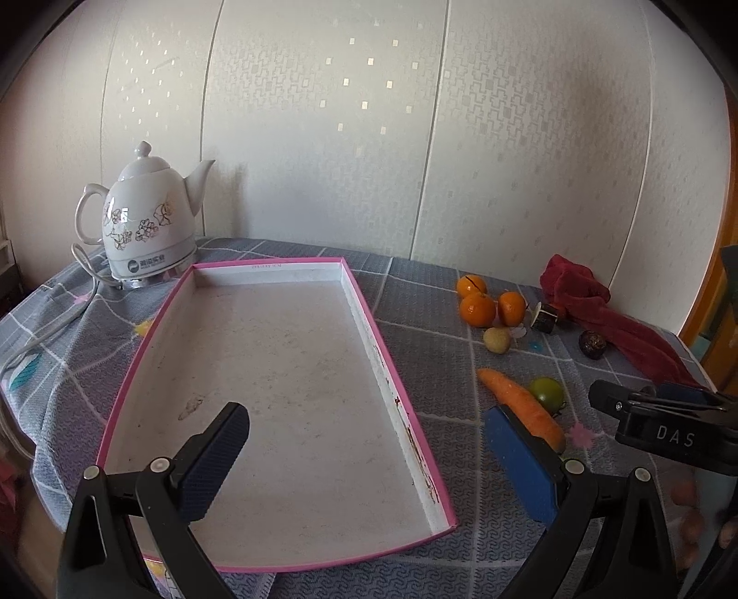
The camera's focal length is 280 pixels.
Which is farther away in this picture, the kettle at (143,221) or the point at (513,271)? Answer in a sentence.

Looking at the kettle at (143,221) and the point at (513,271), the one further back is the point at (513,271).

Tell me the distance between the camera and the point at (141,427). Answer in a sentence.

The range from the camera to the point at (141,427) is 0.143 meters.

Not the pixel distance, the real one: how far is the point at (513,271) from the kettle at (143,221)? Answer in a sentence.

As the crow flies, the point at (513,271) to the kettle at (143,221) is 0.552 meters.

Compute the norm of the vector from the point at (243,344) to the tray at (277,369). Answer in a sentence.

As the crow flies, the point at (243,344) to the tray at (277,369) is 0.045 meters.

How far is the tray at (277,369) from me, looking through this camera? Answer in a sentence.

The tray at (277,369) has a depth from the camera of 0.214 meters.

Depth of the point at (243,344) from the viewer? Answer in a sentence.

The point at (243,344) lies at roughly 0.233 meters from the camera.

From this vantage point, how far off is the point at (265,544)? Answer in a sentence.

The camera is separated from the point at (265,544) by 0.106 meters.

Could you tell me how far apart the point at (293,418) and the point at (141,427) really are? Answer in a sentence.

Between the point at (293,418) and the point at (141,427), the distance is 0.116 meters.

